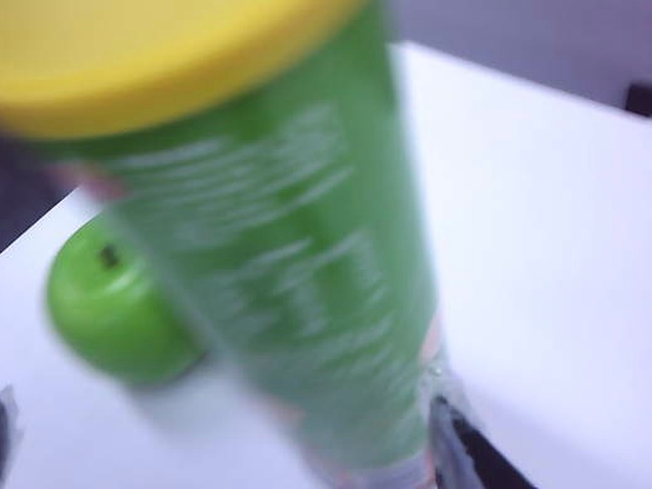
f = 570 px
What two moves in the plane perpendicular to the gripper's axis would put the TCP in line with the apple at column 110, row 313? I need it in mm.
You'd move 54mm to the left and 82mm down.

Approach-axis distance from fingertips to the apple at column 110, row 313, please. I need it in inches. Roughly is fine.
Approximately 4in.

